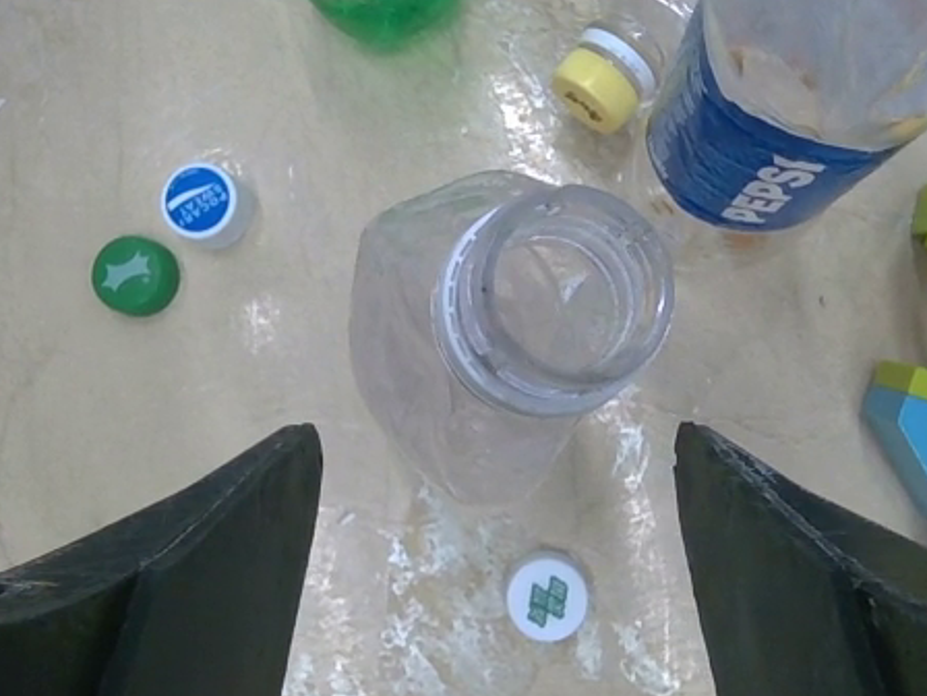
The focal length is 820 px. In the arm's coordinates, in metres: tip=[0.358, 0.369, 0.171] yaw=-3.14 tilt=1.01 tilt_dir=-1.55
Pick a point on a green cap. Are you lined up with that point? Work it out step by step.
Green cap: at (135, 272)
Where the gripper would land if lowered vertically: (510, 449)
Gap right in the picture ~ -0.139 m
Gap up in the picture ~ 0.064 m
Picture right, in the arm's axes = (cos(yaw), sin(yaw)) = (cos(-3.14), sin(-3.14)) = (-1.000, -0.002)
Picture up, in the arm's axes = (-sin(yaw), cos(yaw)) = (0.002, -1.000)
Move = gap right * picture right + gap up * picture up = -0.139 * (-1.000, -0.002) + 0.064 * (0.002, -1.000) = (0.139, -0.064) m
Goal = tip + move = (0.358, 0.369) + (0.139, -0.064) = (0.497, 0.305) m
Length of the move = sqrt(0.139**2 + (-0.064)**2) = 0.153 m
Lined up (within 0.02 m)? 0.153 >= 0.02, so no
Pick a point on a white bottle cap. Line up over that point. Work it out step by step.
White bottle cap: at (207, 208)
Where the gripper would land if lowered vertically: (510, 449)
Gap right in the picture ~ -0.112 m
Gap up in the picture ~ 0.087 m
Picture right, in the arm's axes = (cos(yaw), sin(yaw)) = (cos(-3.14), sin(-3.14)) = (-1.000, -0.002)
Picture up, in the arm's axes = (-sin(yaw), cos(yaw)) = (0.002, -1.000)
Move = gap right * picture right + gap up * picture up = -0.112 * (-1.000, -0.002) + 0.087 * (0.002, -1.000) = (0.112, -0.087) m
Goal = tip + move = (0.358, 0.369) + (0.112, -0.087) = (0.470, 0.282) m
Length of the move = sqrt(0.112**2 + (-0.087)**2) = 0.142 m
Lined up before the move (within 0.02 m)? 0.142 >= 0.02, so no
